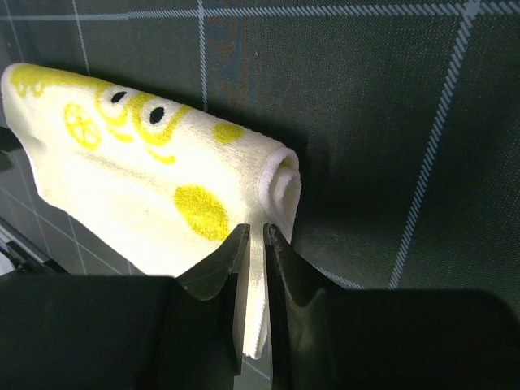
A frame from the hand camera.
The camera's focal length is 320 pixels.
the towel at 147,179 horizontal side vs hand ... left
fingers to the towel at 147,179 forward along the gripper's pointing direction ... 4.0 cm
